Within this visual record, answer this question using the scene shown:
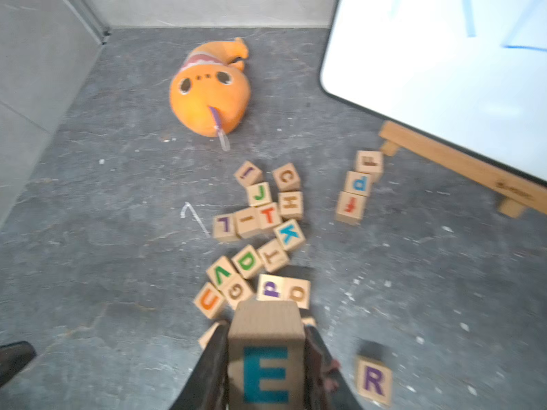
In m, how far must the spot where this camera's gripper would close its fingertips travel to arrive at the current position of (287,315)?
0.010

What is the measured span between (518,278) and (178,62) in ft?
2.064

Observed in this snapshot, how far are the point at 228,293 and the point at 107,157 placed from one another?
1.121ft

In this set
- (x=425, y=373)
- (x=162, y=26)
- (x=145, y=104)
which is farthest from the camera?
(x=162, y=26)

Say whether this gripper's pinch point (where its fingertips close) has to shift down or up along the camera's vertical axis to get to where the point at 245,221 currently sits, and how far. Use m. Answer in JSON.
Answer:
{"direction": "up", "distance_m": 0.030}

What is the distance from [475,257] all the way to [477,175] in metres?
0.094

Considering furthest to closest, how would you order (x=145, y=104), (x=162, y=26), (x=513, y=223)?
(x=162, y=26) → (x=145, y=104) → (x=513, y=223)

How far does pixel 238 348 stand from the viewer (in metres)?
0.085

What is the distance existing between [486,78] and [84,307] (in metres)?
0.565

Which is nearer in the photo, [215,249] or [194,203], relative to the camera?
[215,249]

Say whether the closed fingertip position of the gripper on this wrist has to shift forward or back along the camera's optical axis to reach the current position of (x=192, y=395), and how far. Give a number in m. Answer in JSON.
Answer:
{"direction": "back", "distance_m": 0.035}

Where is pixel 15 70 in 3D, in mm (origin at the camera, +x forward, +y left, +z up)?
(448, 511, 249)

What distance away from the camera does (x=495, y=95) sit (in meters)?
0.231

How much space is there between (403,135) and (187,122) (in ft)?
0.967

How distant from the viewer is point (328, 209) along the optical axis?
1.071 feet

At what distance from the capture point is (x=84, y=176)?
0.416 metres

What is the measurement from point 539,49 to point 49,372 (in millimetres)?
653

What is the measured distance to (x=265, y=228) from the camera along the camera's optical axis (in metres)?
0.304

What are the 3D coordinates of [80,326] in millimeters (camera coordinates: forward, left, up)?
(330, 281, -165)

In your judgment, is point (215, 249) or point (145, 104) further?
point (145, 104)

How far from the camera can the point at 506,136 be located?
24.3cm

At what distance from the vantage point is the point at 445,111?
26.0cm

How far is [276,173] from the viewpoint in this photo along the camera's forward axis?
12.76 inches

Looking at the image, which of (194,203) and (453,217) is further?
(194,203)

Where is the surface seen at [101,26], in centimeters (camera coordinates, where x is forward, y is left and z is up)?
(56.8, 43.1, 41.7)

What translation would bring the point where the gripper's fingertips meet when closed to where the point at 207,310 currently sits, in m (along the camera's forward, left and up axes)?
(0.185, 0.081, -0.070)

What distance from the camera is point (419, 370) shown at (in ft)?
0.837
